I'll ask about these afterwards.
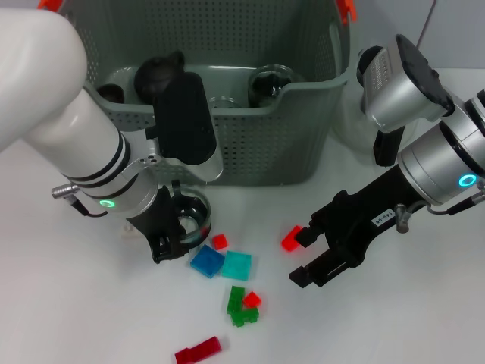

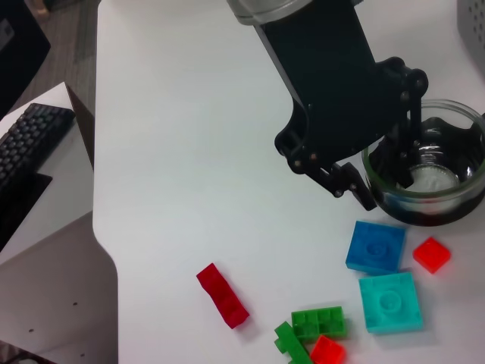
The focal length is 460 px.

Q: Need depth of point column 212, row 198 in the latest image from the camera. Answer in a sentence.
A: That's 37.6 cm.
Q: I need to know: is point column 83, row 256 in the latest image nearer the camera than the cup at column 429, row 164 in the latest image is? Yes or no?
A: no
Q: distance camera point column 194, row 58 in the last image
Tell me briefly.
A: 49.0 cm from the camera.
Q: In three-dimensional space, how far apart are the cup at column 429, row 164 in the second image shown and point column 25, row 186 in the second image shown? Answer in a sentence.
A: It's about 68.3 cm.
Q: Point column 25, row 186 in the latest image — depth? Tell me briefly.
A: Depth: 78.4 cm.
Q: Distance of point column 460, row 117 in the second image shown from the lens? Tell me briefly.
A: 28.6 cm from the camera.
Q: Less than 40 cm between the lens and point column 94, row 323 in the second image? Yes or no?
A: no
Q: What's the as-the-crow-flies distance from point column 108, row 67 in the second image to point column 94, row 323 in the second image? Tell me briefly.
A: Approximately 54.8 cm.
